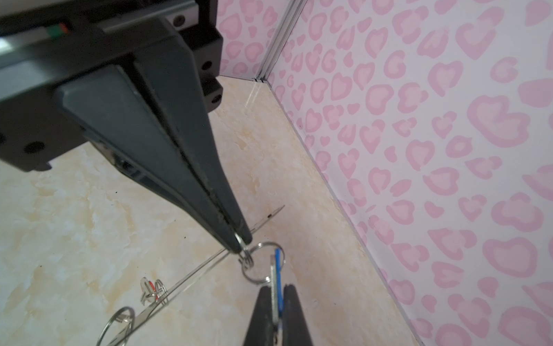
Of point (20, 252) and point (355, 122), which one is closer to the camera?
point (20, 252)

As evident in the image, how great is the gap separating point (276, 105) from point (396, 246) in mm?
536

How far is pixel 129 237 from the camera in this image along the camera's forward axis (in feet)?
1.193

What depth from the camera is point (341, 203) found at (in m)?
0.688

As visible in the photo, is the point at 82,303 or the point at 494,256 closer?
the point at 82,303

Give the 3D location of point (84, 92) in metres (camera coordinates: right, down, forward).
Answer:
(-0.060, -0.024, 0.072)

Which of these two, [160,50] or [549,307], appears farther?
[549,307]

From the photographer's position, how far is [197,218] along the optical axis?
9.3 cm

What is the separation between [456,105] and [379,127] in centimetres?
15.8

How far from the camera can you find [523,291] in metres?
0.417

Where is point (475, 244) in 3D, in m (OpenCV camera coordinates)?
(0.391, 0.131, 0.461)

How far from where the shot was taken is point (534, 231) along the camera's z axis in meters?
0.400

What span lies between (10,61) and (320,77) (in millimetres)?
713

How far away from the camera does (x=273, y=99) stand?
0.811 metres

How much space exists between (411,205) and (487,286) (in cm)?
18.6

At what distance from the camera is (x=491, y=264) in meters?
0.445

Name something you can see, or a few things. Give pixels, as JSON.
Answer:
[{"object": "blue-tag key", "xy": [278, 263]}, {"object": "small wire clip", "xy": [246, 255]}]

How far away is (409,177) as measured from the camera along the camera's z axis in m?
0.540
